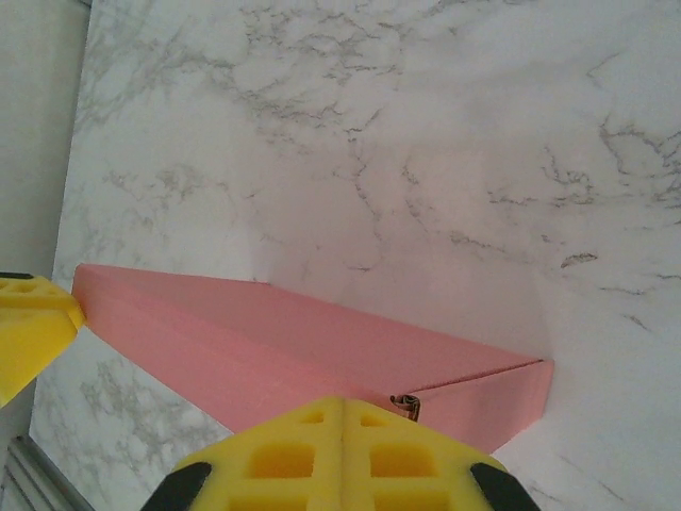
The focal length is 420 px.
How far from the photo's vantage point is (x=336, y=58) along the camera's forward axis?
0.295 meters

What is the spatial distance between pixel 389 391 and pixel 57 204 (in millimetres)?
760

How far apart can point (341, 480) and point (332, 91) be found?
0.279 m

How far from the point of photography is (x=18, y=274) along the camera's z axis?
21.5 centimetres

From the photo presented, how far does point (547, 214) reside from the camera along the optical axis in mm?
197

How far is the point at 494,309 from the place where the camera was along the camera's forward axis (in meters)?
0.208

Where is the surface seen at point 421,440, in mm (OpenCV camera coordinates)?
(14, 31, 71)

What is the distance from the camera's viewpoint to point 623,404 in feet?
0.562

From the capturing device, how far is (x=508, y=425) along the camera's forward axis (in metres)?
0.150

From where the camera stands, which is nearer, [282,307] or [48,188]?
[282,307]

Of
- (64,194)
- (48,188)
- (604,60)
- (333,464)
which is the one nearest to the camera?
(333,464)

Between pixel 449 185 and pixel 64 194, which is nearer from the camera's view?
pixel 449 185

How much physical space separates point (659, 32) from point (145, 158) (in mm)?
457

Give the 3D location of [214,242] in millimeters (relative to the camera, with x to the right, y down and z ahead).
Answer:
(-110, -15, 365)

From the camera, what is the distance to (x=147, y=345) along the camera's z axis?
0.532 ft

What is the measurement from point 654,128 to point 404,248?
12.7cm

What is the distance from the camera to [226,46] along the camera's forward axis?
1.268 feet
